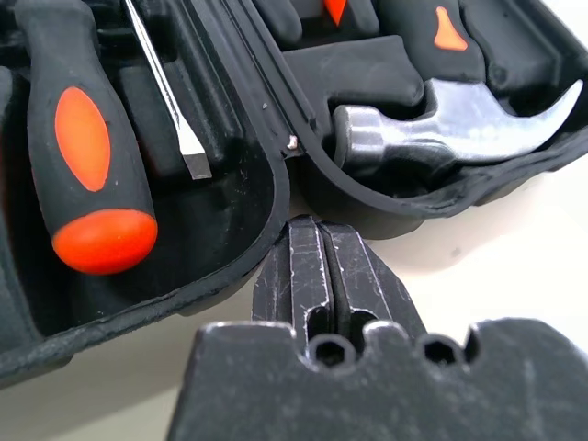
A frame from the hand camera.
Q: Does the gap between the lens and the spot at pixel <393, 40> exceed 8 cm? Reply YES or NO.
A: YES
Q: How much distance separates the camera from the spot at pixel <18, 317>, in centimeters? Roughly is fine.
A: roughly 8 cm
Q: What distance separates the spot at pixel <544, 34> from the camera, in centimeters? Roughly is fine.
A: roughly 16 cm
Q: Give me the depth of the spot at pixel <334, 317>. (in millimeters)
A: roughly 67 mm
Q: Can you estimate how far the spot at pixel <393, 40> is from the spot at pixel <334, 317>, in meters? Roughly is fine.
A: roughly 0.12 m
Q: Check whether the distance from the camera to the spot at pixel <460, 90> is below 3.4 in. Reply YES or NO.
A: NO
